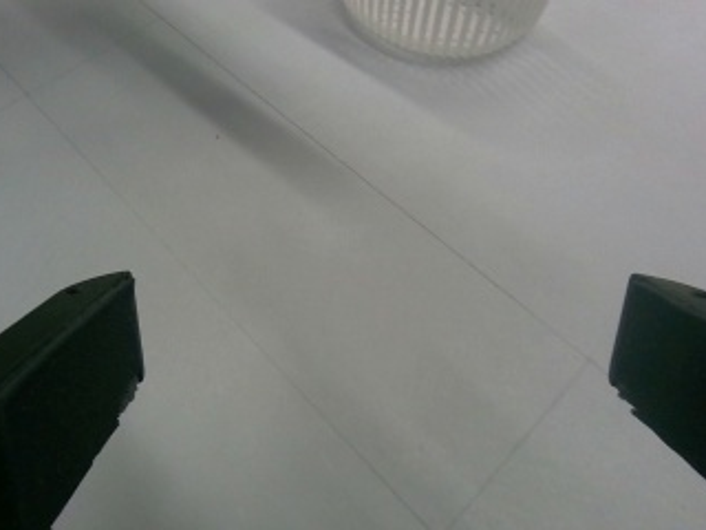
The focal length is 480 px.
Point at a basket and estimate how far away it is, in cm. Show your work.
Pixel: (442, 23)
Edge pixels: (360, 30), (530, 30)
Size in pixels = 530 - 360 = 170 px
Real size ~ 9.6 cm
Distance from the camera = focal length * real size / size in pixels = 480 * 9.6 / 170 = 27.1 cm
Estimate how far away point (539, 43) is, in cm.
27.8
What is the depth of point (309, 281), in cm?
21.4
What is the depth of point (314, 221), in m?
0.23
